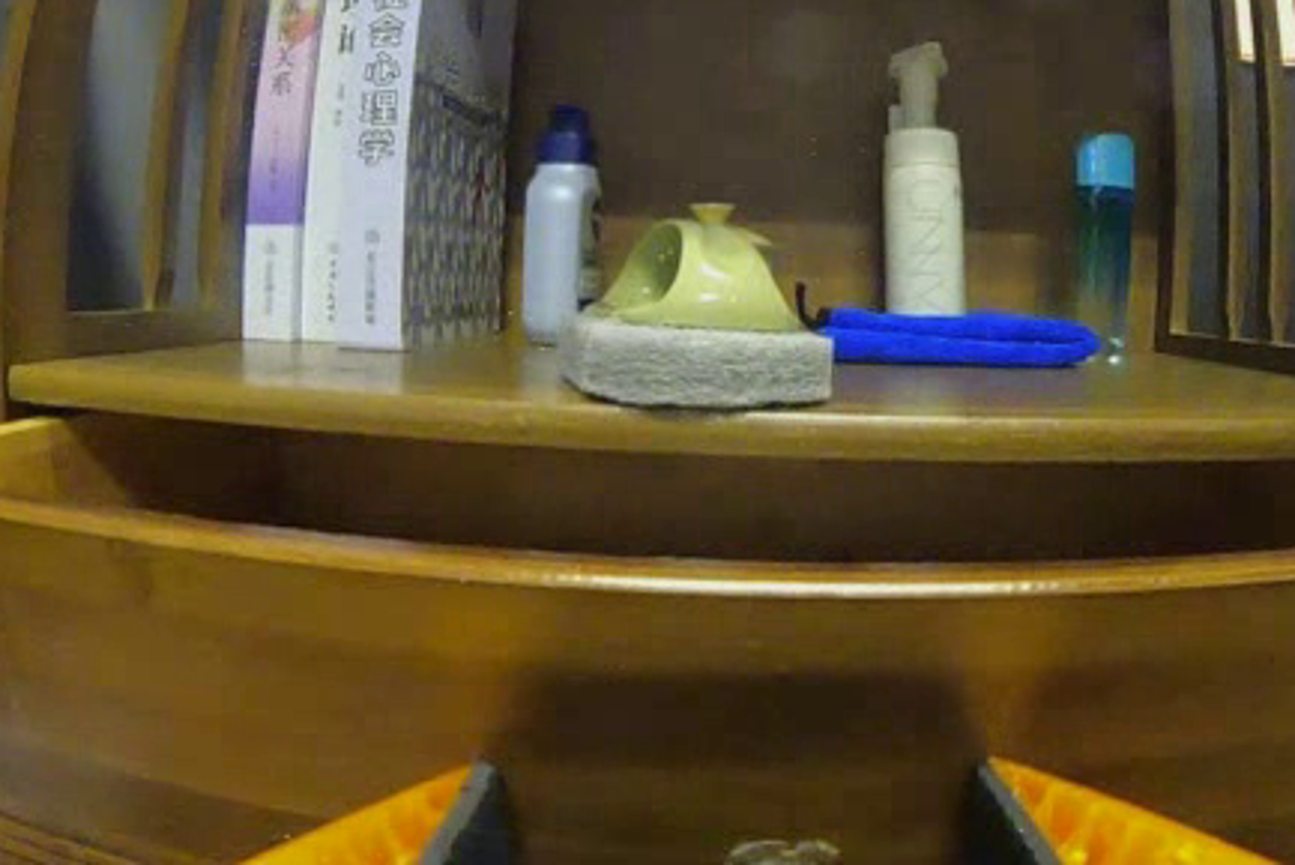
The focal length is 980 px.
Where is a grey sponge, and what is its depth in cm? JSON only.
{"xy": [665, 366], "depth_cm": 26.4}
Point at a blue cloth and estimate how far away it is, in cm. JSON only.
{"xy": [985, 336], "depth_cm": 44.6}
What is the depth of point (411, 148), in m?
0.416
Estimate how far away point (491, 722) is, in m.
0.143
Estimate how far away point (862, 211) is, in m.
0.600
